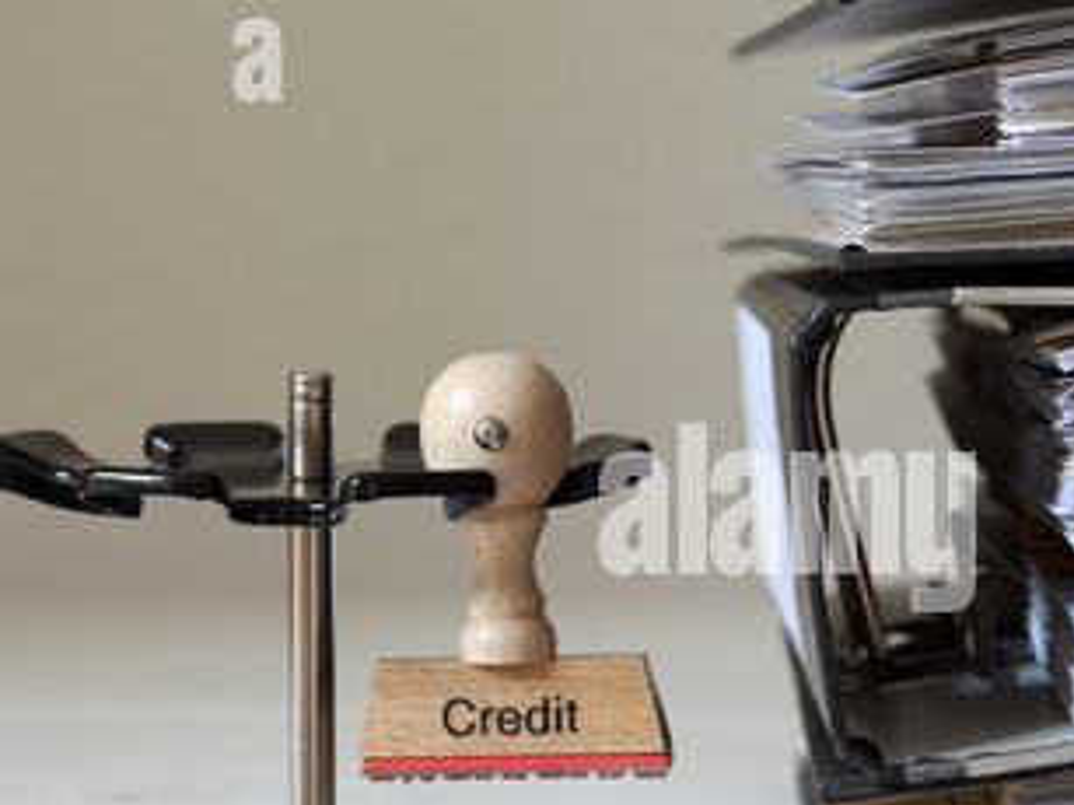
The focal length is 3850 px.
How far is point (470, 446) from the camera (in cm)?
66.7
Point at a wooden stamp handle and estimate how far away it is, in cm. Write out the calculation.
Location: (523, 470)
Opposite edges: (495, 355), (512, 663)
Apparent size = √((512 - 495)² + (663 - 355)²) = 308 px
Physical size ≈ 5.4 cm
Distance = focal length · physical size / apparent size = 3850 · 5.4 / 308 = 67.5 cm
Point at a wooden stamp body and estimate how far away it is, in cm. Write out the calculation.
Location: (516, 719)
Opposite edges: (365, 722), (662, 719)
Apparent size = √((662 - 365)² + (722 - 719)²) = 297 px
Physical size ≈ 5.1 cm
Distance = focal length · physical size / apparent size = 3850 · 5.1 / 297 = 66.1 cm
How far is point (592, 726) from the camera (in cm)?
66.2
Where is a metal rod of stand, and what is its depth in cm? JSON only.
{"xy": [309, 649], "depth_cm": 68.9}
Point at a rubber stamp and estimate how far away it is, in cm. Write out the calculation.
Location: (509, 614)
Opposite edges: (491, 355), (519, 775)
Apparent size = √((519 - 491)² + (775 - 355)²) = 421 px
Physical size ≈ 7.3 cm
Distance = focal length · physical size / apparent size = 3850 · 7.3 / 421 = 66.8 cm
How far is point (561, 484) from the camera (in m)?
0.685
